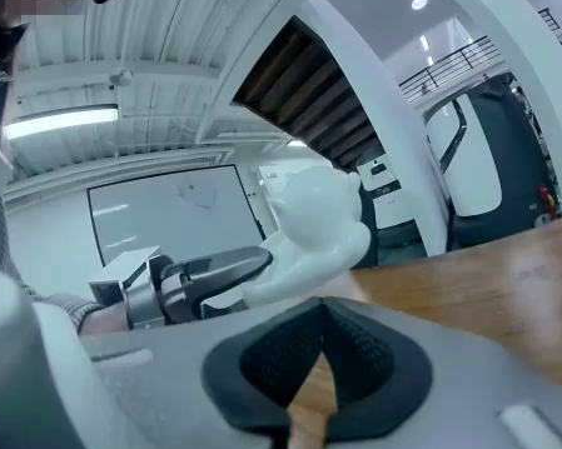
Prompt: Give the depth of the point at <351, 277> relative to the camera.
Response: From where the picture was taken, the point at <351, 277> is about 63.2 cm away.

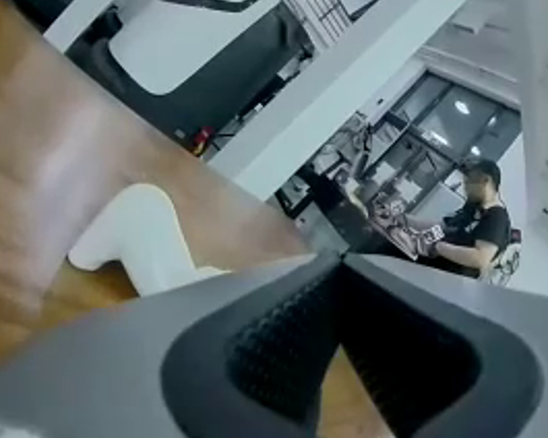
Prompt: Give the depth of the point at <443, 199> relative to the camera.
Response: From where the picture was taken, the point at <443, 199> is about 638.7 cm away.

